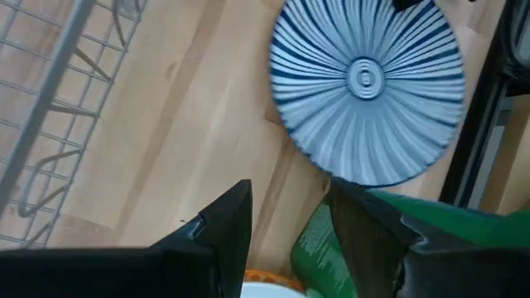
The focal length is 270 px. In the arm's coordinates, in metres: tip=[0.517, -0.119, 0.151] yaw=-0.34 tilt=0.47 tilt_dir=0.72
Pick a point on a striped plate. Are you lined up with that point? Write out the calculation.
Striped plate: pixel (368, 83)
Where the gripper would land: (237, 176)
Offset right in the image ≈ 0.136 m
Offset up in the image ≈ 0.098 m
Image right, in the arm's axes = (cos(yaw), sin(yaw)) = (cos(-0.34), sin(-0.34)) = (0.943, -0.333)
Image up, in the arm's axes = (-sin(yaw), cos(yaw)) = (0.333, 0.943)
Move = offset right · image right + offset up · image up = 0.136 · (0.943, -0.333) + 0.098 · (0.333, 0.943) = (0.161, 0.047) m
Goal = tip + move = (0.517, -0.119) + (0.161, 0.047) = (0.678, -0.072) m
Distance to move = √(0.161² + 0.047²) = 0.168 m
Lined up (within 0.02 m)? 0.168 ≥ 0.02, so no
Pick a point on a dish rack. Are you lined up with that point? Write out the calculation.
Dish rack: pixel (63, 59)
Where the gripper would land: (237, 176)
Offset right in the image ≈ -0.149 m
Offset up in the image ≈ 0.099 m
Image right, in the arm's axes = (cos(yaw), sin(yaw)) = (cos(-0.34), sin(-0.34)) = (0.943, -0.333)
Image up, in the arm's axes = (-sin(yaw), cos(yaw)) = (0.333, 0.943)
Move = offset right · image right + offset up · image up = -0.149 · (0.943, -0.333) + 0.099 · (0.333, 0.943) = (-0.108, 0.143) m
Goal = tip + move = (0.517, -0.119) + (-0.108, 0.143) = (0.409, 0.024) m
Distance to move = √((-0.108)² + 0.143²) = 0.179 m
Lined up (within 0.02 m)? 0.179 ≥ 0.02, so no
